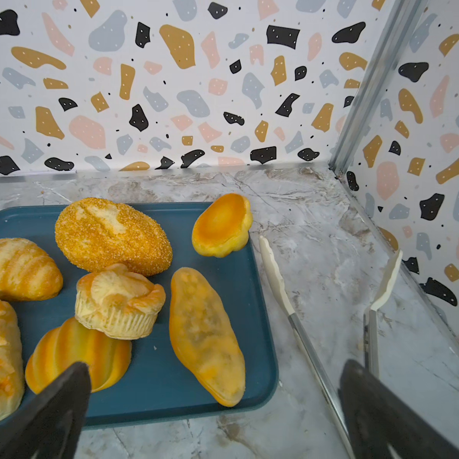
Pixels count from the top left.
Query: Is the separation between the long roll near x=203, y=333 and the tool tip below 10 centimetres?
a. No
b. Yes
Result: a.
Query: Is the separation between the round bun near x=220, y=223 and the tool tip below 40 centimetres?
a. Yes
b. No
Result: a.
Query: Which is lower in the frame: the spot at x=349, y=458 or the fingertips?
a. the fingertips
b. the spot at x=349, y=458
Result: b.
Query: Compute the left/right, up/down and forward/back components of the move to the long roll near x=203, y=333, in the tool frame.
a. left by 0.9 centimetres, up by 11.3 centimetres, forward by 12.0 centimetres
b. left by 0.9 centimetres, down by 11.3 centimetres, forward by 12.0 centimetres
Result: b.
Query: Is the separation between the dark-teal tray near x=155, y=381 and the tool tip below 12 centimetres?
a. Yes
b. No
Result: b.
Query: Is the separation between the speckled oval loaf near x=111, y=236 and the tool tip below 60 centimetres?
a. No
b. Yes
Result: b.
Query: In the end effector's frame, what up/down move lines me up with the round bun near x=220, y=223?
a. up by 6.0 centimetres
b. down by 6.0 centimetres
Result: b.
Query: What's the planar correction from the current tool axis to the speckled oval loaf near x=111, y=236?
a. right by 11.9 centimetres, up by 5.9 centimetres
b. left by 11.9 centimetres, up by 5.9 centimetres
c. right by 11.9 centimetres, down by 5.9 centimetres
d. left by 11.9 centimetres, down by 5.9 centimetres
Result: d.
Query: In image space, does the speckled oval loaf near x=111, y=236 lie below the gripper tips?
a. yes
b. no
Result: b.
